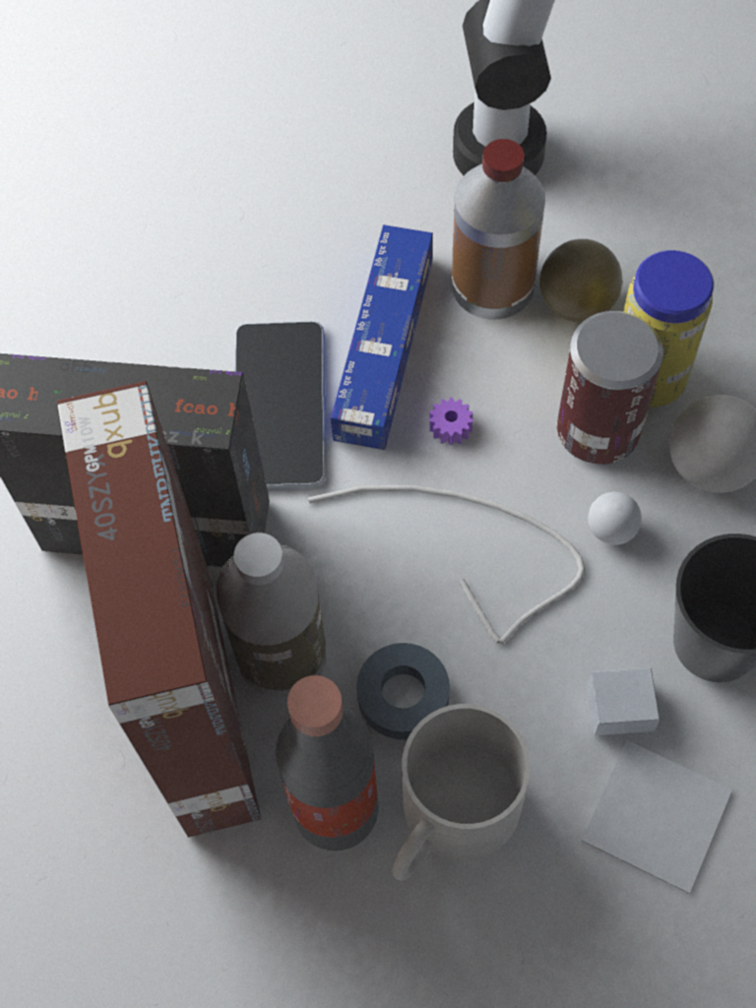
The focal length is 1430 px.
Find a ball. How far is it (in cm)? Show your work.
Position in the image: (581, 280)
Endpoints: (542, 294), (619, 263)
Size in pixels = sqrt((619 - 542)^2 + (294 - 263)^2) = 83 px
Physical size ≈ 6.5 cm
Distance from the camera = focal length * physical size / size in pixels = 1430 * 6.5 / 83 = 112.0 cm
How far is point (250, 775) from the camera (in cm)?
98.7
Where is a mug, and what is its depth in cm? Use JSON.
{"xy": [461, 786], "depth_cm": 100.0}
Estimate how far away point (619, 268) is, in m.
1.14
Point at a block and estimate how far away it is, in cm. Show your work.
Position in the image: (622, 701)
Endpoints: (590, 704), (655, 699)
Size in pixels = sqrt((655 - 590)^2 + (704 - 699)^2) = 65 px
Physical size ≈ 4.6 cm
Distance from the camera = focal length * physical size / size in pixels = 1430 * 4.6 / 65 = 101.2 cm
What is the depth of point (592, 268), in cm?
112.0
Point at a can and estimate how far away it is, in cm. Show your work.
Position in the image: (608, 386)
Endpoints: (564, 380), (651, 395)
Size in pixels = sqrt((651 - 564)^2 + (395 - 380)^2) = 88 px
Physical size ≈ 6.4 cm
Distance from the camera = focal length * physical size / size in pixels = 1430 * 6.4 / 88 = 104.0 cm
